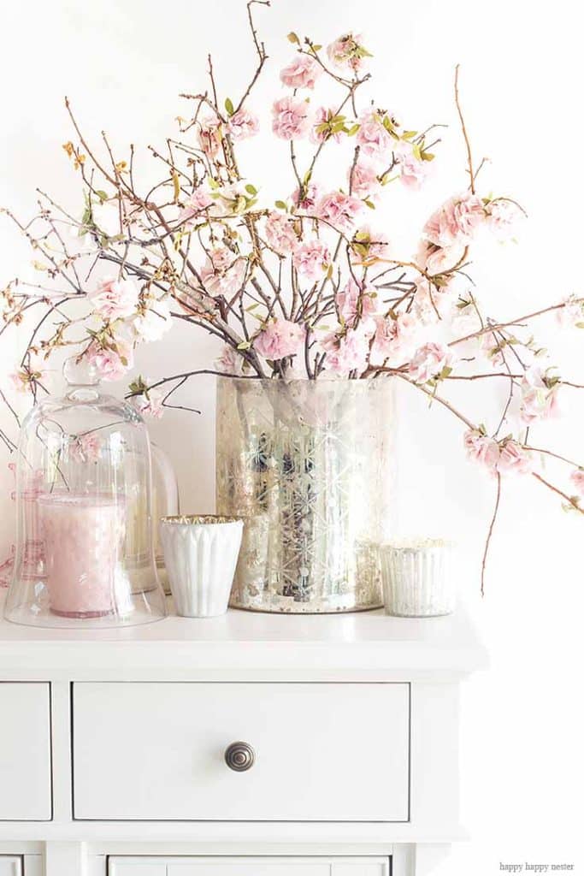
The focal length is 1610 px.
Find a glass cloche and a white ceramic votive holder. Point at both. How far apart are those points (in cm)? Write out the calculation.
Glass cloche: pixel (83, 513), depth ≈ 145.3 cm
White ceramic votive holder: pixel (201, 561), depth ≈ 146.1 cm
Difference in the image plane ≈ 11.4 cm
Depth difference = 146.1 − 145.3 = 0.8 cm
Distance = √(difference in the image plane² + depth difference²) = √(11.4² + 0.8²) = 11.4 cm
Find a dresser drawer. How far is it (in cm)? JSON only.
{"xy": [283, 740], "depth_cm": 140.3}
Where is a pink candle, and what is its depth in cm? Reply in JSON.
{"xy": [81, 552], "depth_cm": 145.5}
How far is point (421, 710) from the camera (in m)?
1.399
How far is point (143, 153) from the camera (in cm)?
167.8
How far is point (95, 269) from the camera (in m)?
1.690
